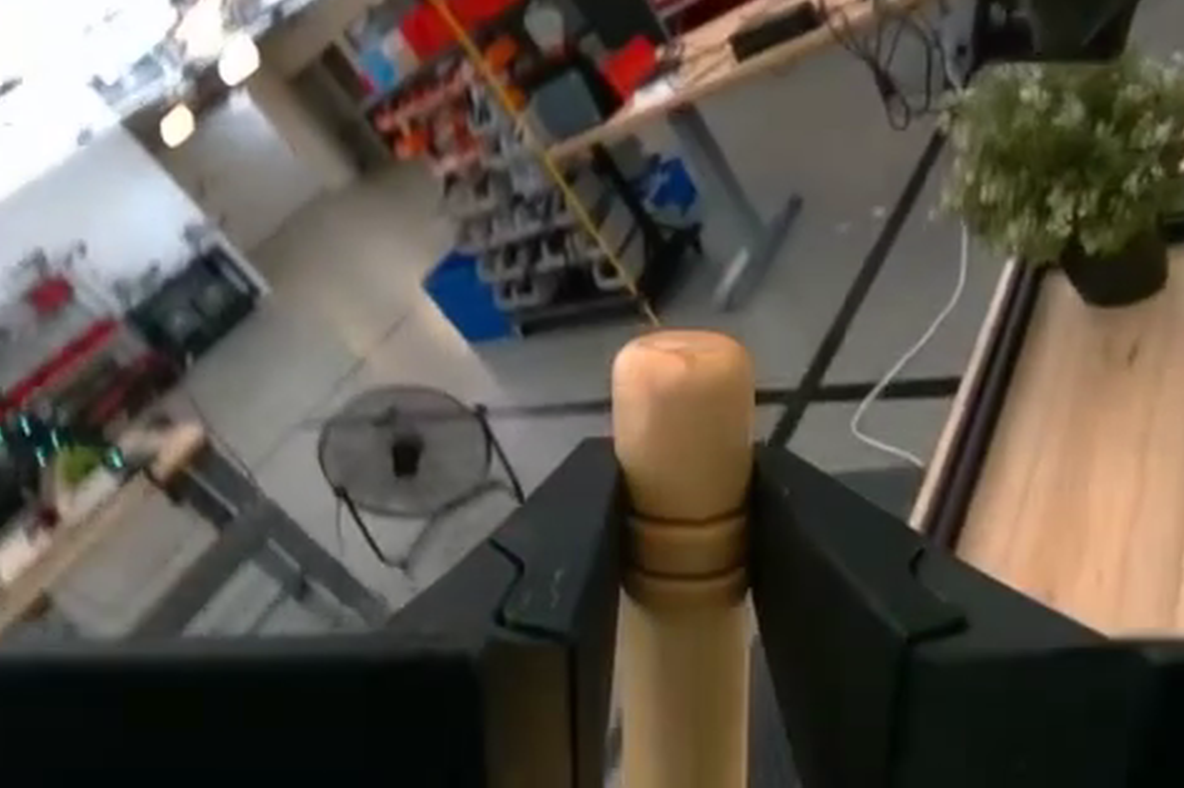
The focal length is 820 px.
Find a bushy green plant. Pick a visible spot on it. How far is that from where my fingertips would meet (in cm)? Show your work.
Where the fingertips would meet: pixel (686, 485), depth ≈ 11.0 cm
Bushy green plant: pixel (1074, 134), depth ≈ 54.4 cm
Ahead = object depth - fingertip depth = 54.4 - 11.0 = 43.4 cm
Right of the fingertips ≈ 30.3 cm
Down from the fingertips ≈ -16.1 cm
Straight-line distance = sqrt(ahead^2 + right^2 + down^2) = sqrt(43.4^2 + 30.3^2 + (-16.1)^2) = 55.3 cm
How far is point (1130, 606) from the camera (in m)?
0.459
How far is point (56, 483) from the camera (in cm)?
242.1
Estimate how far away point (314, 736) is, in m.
0.036
